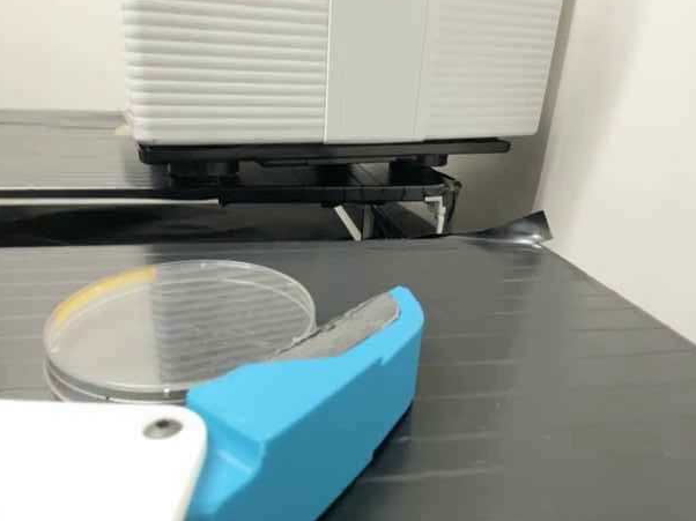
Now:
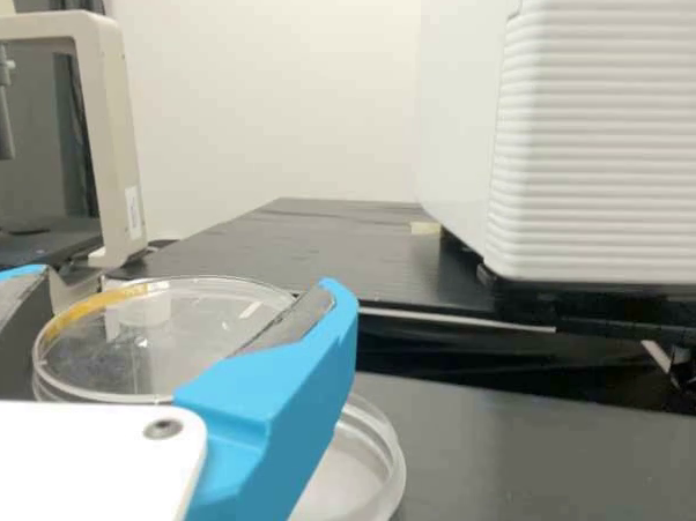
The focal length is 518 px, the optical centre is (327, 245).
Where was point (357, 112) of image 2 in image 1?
[57, 7]
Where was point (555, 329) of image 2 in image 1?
[218, 201]
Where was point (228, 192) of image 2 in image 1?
out of view
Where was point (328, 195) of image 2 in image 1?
[36, 106]
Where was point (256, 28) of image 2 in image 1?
out of view
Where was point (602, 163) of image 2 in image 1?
[212, 20]
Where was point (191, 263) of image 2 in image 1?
out of view
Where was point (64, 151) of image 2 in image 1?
out of view
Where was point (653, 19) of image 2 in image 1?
out of view
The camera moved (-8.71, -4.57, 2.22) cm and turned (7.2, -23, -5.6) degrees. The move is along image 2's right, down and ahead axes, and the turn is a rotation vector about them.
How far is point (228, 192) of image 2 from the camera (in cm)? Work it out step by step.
Same point in image 1: out of view, so can't triangulate
Depth: about 105.2 cm
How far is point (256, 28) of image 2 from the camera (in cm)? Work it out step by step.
Same point in image 1: out of view, so can't triangulate
Depth: about 96.5 cm
